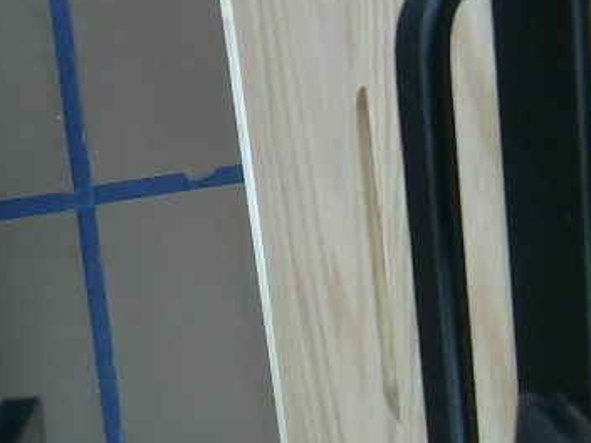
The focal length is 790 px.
depth excess of the spot at pixel (284, 2) over the spot at pixel (534, 15) ... 14.6 centimetres
d(the spot at pixel (284, 2), the spot at pixel (115, 395)) ... 21.0 centimetres
depth at the spot at pixel (227, 420) ... 41.7 centimetres
the spot at pixel (187, 79) camera depth ... 38.5 centimetres
3D dist the spot at pixel (291, 353) to the spot at pixel (187, 79) ... 14.4 centimetres
distance between the spot at pixel (588, 334) and the spot at pixel (534, 15) ... 6.8 centimetres
closest between the spot at pixel (115, 395) and the spot at pixel (588, 334) ... the spot at pixel (588, 334)
the spot at pixel (291, 353) observed depth ... 38.8 centimetres
